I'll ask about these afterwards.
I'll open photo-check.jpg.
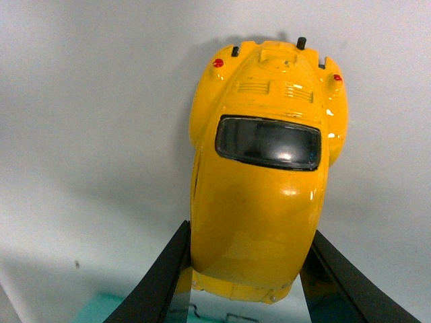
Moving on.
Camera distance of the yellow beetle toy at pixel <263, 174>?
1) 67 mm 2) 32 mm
1) 67 mm
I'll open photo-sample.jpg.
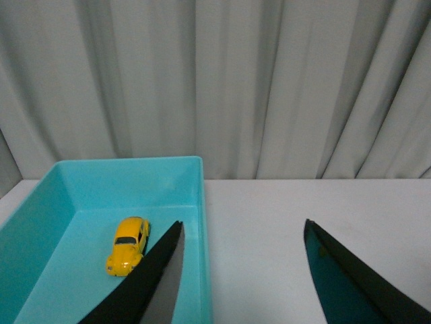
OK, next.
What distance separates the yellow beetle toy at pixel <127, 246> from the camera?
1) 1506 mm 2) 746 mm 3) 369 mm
3) 369 mm
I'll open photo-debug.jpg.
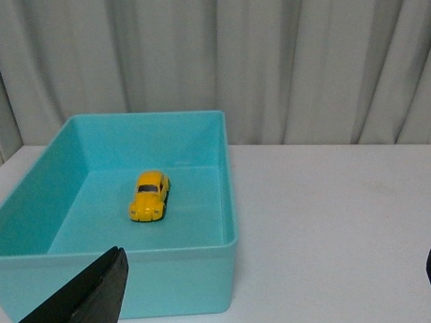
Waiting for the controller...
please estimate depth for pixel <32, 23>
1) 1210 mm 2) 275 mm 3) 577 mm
3) 577 mm
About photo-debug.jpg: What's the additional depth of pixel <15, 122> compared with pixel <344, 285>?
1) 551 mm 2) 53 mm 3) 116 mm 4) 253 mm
4) 253 mm
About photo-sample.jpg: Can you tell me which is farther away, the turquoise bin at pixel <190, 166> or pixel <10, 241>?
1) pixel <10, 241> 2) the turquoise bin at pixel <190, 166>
2) the turquoise bin at pixel <190, 166>
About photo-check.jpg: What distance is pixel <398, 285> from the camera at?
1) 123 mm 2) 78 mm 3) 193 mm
1) 123 mm
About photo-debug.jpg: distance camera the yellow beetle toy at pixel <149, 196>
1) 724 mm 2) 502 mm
2) 502 mm
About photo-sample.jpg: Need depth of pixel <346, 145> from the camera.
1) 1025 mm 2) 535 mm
2) 535 mm
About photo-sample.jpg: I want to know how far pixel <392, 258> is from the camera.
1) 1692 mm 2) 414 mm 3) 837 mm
2) 414 mm
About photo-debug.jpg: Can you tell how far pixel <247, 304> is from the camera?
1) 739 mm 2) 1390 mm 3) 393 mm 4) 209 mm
3) 393 mm
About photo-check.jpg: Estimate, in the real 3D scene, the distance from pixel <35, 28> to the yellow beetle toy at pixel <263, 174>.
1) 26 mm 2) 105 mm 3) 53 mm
2) 105 mm
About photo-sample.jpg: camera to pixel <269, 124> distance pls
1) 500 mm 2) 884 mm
1) 500 mm
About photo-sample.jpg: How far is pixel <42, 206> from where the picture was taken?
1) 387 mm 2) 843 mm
1) 387 mm
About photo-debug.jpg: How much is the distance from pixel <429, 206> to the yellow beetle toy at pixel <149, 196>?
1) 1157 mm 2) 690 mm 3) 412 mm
3) 412 mm
